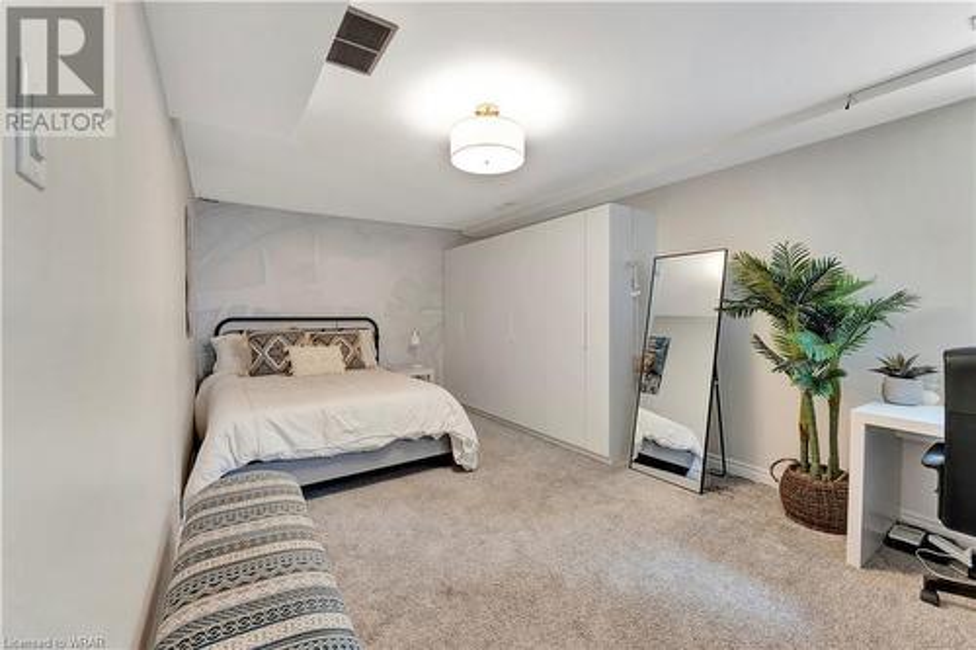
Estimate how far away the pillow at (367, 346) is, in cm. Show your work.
Edges: (365, 329), (370, 368)
True span: about 40.1 cm
Span in the image = sqrt((370 - 365)^2 + (368 - 329)^2) = 39 px
Focal length: about 430 px
Depth = focal length * true span / span in the image = 430 * 40.1 / 39 = 442.1 cm
